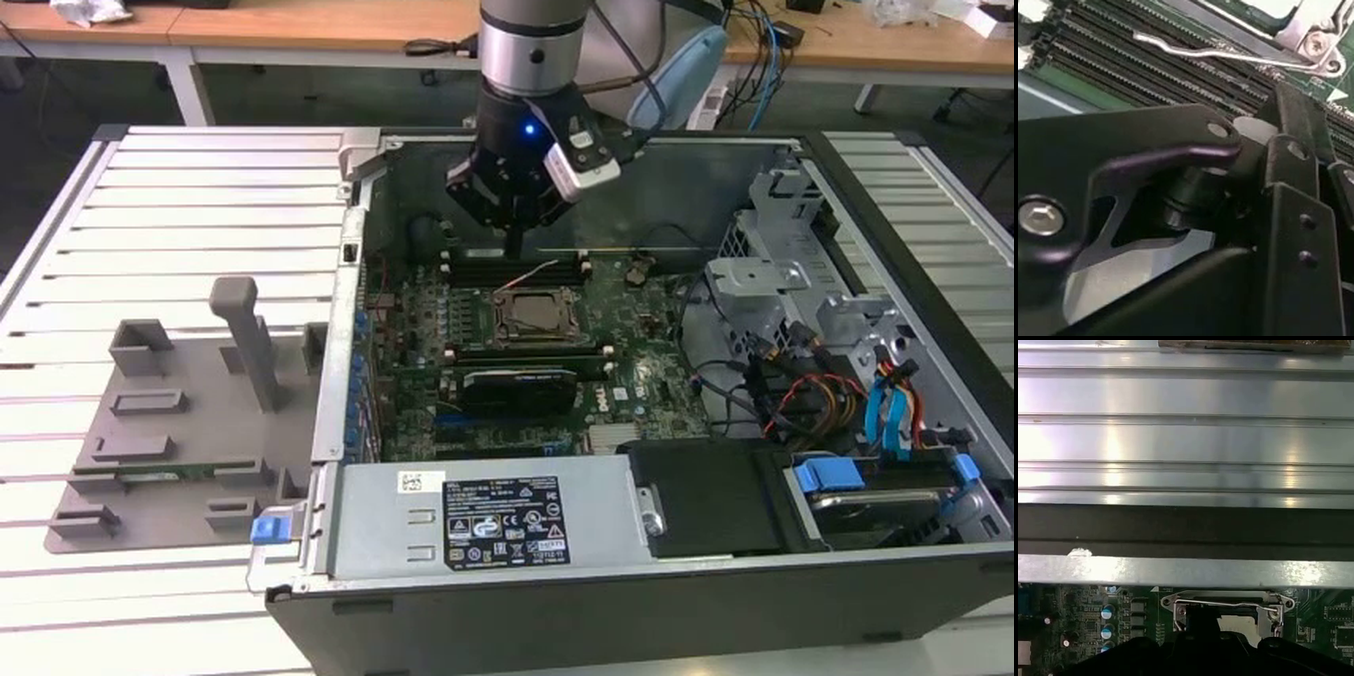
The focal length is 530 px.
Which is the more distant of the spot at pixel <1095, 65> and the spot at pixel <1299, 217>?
spot at pixel <1095, 65>
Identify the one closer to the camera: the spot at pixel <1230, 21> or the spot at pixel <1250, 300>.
spot at pixel <1250, 300>
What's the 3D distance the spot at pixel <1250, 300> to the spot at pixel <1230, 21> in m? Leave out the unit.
0.141
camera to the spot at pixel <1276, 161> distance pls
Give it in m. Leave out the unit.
0.111
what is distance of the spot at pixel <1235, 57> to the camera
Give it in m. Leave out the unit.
0.204
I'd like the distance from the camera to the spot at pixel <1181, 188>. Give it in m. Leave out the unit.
0.107
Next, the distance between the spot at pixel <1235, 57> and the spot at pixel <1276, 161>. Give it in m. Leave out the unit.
0.102
